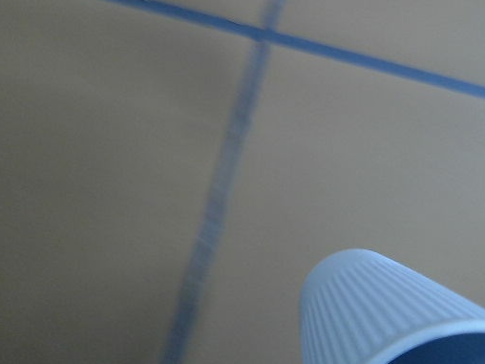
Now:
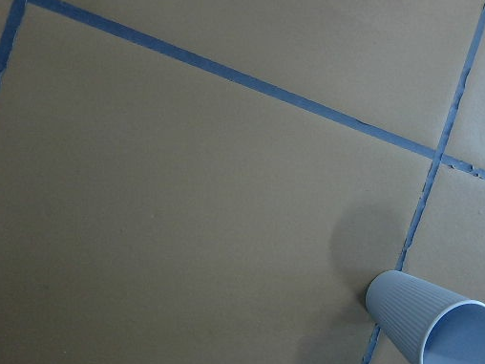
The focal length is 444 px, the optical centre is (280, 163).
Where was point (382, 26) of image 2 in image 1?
out of view
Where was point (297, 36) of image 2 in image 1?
out of view
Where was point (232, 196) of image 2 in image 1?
out of view
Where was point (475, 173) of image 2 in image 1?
out of view
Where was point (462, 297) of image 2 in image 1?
out of view
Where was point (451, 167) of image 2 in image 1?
out of view
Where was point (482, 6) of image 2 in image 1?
out of view
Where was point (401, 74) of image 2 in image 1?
out of view
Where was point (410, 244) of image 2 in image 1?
out of view
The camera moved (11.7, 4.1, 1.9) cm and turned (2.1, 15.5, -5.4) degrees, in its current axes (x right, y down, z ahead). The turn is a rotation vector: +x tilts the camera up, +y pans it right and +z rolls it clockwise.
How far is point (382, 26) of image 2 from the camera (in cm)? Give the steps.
In image 1: out of view, so can't triangulate
Depth by eye ~ 42.6 cm
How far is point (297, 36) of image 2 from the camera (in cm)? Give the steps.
In image 1: out of view, so can't triangulate
Depth by eye ~ 39.9 cm
